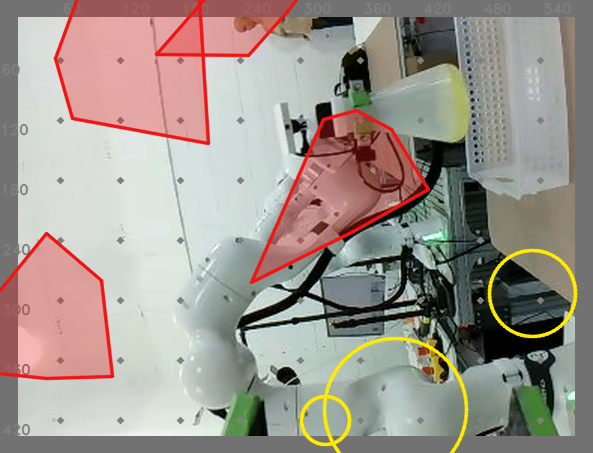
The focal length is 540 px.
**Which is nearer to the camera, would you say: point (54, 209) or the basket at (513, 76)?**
The basket at (513, 76)

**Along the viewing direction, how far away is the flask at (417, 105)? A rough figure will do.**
2ft

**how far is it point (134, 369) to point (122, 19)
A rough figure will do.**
10ft

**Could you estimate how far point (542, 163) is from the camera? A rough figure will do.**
2ft

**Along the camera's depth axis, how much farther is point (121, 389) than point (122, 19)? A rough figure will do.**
2ft

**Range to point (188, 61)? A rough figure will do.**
13ft

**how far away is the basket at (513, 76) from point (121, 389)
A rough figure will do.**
15ft

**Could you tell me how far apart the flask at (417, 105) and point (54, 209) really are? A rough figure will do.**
14ft

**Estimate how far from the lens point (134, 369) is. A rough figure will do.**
15ft

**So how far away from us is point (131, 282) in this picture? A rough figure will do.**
15ft

